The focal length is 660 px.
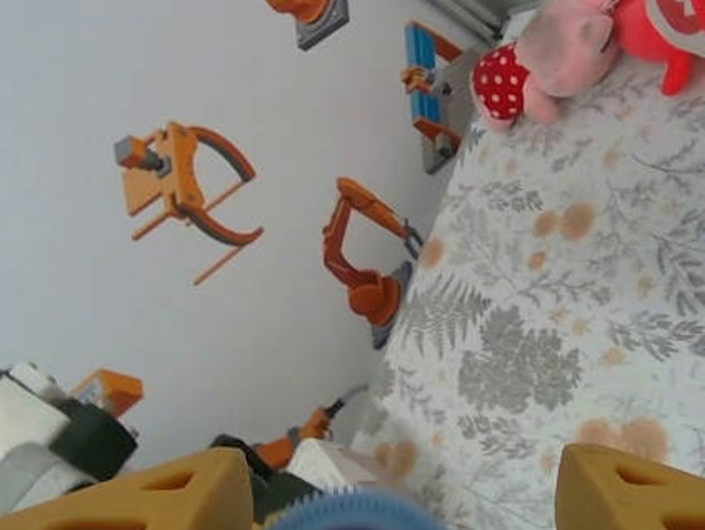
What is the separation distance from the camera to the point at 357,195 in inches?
33.31

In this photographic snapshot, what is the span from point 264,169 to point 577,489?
726mm

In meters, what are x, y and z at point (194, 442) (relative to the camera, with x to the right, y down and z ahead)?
(-0.182, 0.205, 0.782)

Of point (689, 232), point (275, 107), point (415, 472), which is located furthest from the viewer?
point (275, 107)

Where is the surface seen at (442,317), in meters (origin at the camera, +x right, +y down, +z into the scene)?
(0.101, 0.058, 0.730)

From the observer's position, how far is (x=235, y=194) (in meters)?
0.772

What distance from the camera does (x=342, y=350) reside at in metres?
0.861

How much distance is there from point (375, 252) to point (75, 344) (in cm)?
37.0

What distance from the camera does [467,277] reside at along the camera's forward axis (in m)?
0.719

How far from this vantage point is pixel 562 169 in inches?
25.52

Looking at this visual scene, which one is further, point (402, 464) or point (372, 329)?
point (372, 329)

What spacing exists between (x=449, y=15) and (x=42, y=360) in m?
0.651

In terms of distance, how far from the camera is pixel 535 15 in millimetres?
635

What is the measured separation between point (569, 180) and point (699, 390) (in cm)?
25.5

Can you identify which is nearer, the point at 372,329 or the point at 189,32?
the point at 189,32

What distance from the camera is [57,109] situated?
678 mm

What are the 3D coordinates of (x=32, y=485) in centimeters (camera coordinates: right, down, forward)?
(-8.0, 5.5, 17.2)

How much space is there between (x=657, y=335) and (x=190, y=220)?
0.502 meters

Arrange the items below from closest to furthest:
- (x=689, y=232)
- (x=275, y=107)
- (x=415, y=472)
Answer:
1. (x=689, y=232)
2. (x=415, y=472)
3. (x=275, y=107)

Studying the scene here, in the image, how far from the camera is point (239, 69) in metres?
0.756

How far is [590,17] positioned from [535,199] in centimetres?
18.4

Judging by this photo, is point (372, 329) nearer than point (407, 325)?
No

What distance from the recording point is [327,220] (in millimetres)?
830
